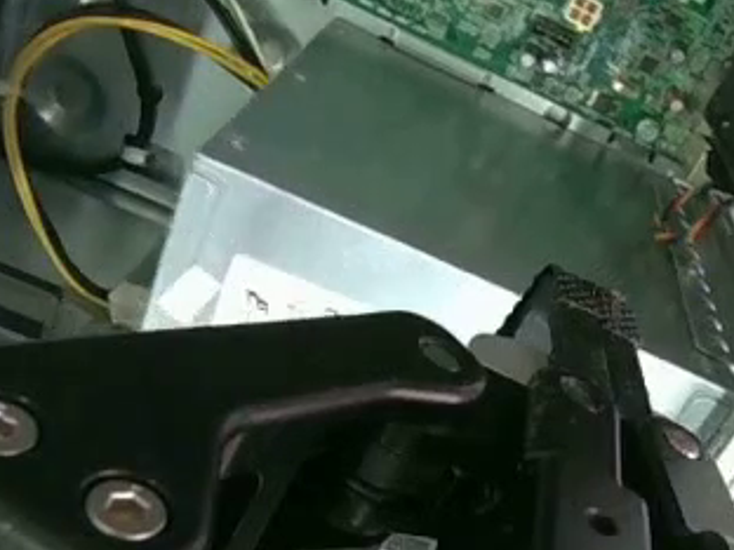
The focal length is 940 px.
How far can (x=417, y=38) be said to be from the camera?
34.5 centimetres

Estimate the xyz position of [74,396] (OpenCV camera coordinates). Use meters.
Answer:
(-0.026, 0.011, 0.086)

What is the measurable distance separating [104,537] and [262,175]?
0.15 m

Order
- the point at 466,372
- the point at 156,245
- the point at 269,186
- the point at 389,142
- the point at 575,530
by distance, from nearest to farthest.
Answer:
the point at 575,530 < the point at 466,372 < the point at 269,186 < the point at 389,142 < the point at 156,245

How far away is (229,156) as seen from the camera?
0.723ft

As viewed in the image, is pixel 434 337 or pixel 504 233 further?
pixel 504 233

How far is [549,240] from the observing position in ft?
0.82

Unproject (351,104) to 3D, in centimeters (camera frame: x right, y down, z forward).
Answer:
(-0.3, -4.9, 28.2)

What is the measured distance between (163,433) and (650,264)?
0.21 m

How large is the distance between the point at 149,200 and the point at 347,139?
0.522 ft

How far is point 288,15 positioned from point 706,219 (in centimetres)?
16.7

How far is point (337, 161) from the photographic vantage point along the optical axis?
24.2 cm

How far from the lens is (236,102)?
1.222 ft

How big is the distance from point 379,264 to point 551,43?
149 mm

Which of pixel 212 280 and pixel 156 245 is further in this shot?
pixel 156 245

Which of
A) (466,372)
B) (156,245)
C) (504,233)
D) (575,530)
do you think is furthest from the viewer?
(156,245)

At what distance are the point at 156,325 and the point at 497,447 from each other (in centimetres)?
14.0

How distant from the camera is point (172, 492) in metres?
0.08

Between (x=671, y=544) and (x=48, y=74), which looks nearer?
(x=671, y=544)

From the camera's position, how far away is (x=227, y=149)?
0.22m

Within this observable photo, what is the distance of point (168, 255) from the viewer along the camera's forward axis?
0.747 ft

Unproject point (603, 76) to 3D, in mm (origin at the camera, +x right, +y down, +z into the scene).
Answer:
(84, -70, 331)

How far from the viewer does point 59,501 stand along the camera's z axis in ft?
0.24
